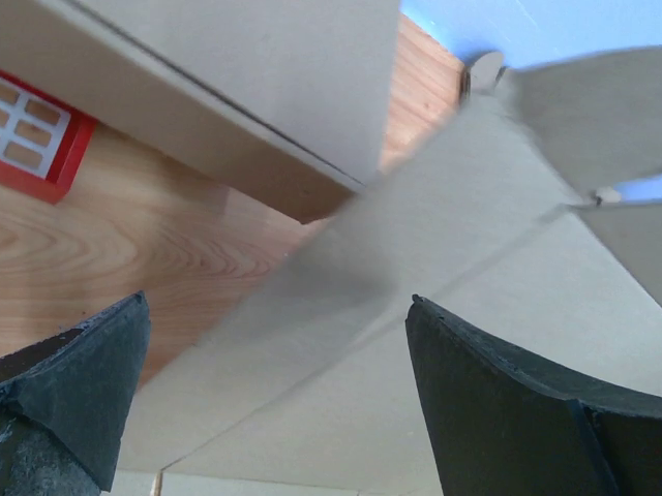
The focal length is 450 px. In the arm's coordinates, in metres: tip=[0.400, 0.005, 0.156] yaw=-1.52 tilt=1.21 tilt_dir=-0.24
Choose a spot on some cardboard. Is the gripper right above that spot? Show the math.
Cardboard: at (281, 405)
Where the gripper would land: (269, 305)
Gap right in the image: about 0.051 m
Gap up in the image: about -0.041 m
Image right, in the arm's axes = (cos(yaw), sin(yaw)) = (cos(-1.52), sin(-1.52)) = (0.051, -0.999)
Image up, in the arm's axes = (-sin(yaw), cos(yaw)) = (0.999, 0.051)
Move = gap right * image right + gap up * image up = 0.051 * (0.051, -0.999) + (-0.041) * (0.999, 0.051) = (-0.038, -0.053) m
Goal = tip + move = (0.400, 0.005) + (-0.038, -0.053) = (0.362, -0.048) m
Length of the move = sqrt((-0.038)^2 + (-0.053)^2) = 0.065 m
Lined up (within 0.02 m)? 0.065 >= 0.02, so no
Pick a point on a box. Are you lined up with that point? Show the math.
Box: at (242, 83)
Where the gripper would land: (269, 305)
Gap right in the image: about -0.002 m
Gap up in the image: about 0.094 m
Image right, in the arm's axes = (cos(yaw), sin(yaw)) = (cos(-1.52), sin(-1.52)) = (0.051, -0.999)
Image up, in the arm's axes = (-sin(yaw), cos(yaw)) = (0.999, 0.051)
Move = gap right * image right + gap up * image up = -0.002 * (0.051, -0.999) + 0.094 * (0.999, 0.051) = (0.094, 0.007) m
Goal = tip + move = (0.400, 0.005) + (0.094, 0.007) = (0.494, 0.012) m
Length of the move = sqrt(0.094^2 + 0.007^2) = 0.094 m
Lined up (within 0.02 m)? 0.094 >= 0.02, so no
